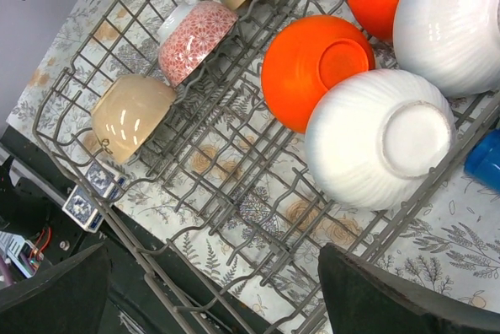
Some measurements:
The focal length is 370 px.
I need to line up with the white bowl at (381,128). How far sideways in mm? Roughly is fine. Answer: 117 to the right
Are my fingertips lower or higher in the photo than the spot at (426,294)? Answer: Higher
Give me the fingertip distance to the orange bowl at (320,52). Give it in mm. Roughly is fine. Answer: 231
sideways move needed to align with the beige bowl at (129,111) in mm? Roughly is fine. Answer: 95 to the left
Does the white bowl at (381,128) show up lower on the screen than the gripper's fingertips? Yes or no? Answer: No
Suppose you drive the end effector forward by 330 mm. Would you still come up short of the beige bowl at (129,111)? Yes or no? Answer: No
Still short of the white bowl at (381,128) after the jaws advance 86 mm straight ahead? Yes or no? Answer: Yes
